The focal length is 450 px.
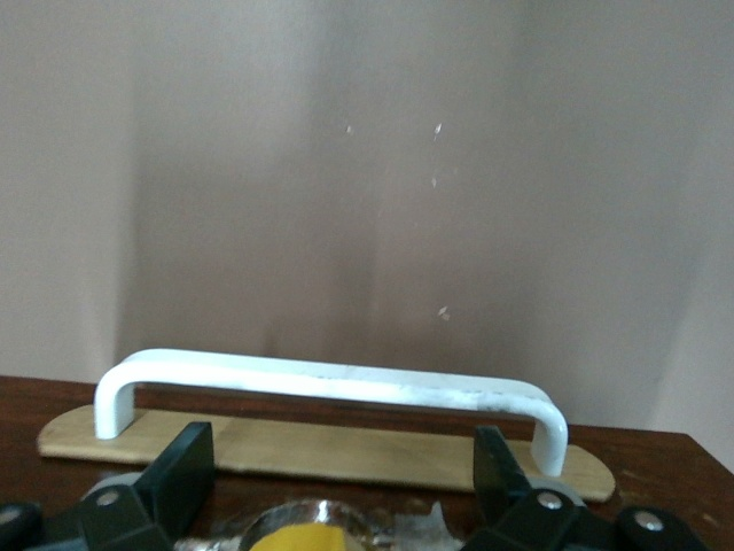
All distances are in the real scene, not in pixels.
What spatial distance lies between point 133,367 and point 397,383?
0.092 meters

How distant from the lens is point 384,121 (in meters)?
0.272

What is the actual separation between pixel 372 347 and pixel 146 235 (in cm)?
17.0

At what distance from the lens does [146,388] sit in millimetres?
204

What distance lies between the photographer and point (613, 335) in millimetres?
311

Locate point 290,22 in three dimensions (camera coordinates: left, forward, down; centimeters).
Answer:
(4.6, 25.7, -15.0)

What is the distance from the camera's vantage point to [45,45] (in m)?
0.261

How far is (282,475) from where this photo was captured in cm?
15.9

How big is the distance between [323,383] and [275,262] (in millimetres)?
161

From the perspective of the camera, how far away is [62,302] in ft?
1.012

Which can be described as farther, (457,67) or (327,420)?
(457,67)

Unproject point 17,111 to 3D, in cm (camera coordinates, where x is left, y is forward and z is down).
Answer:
(21.8, 27.2, -10.4)

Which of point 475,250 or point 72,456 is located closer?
point 72,456

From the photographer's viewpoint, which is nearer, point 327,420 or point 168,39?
point 327,420

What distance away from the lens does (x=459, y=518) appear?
5.87 inches

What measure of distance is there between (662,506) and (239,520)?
0.521 ft

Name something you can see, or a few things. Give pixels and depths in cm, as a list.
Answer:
- handle (333, 385): 15.3 cm

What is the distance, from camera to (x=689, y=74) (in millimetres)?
262
